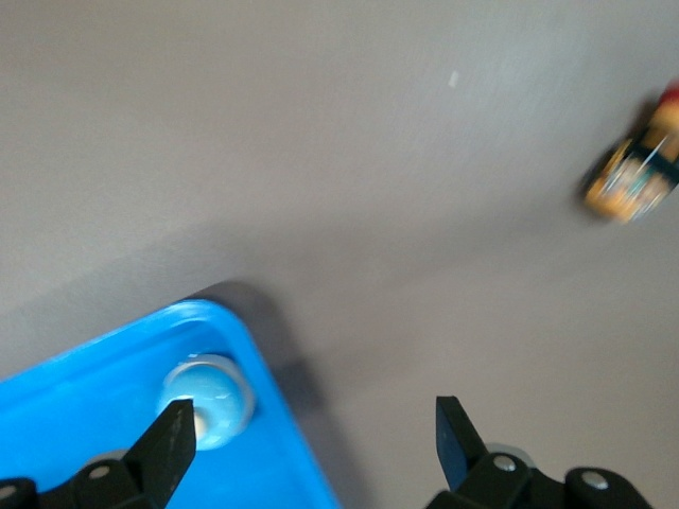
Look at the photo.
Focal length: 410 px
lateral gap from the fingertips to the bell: 7.6 centimetres to the left
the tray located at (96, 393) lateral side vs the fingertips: left
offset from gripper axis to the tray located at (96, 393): 17.2 centimetres to the left; 6.0 centimetres down
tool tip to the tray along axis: 13.7 centimetres
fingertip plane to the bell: 9.9 centimetres
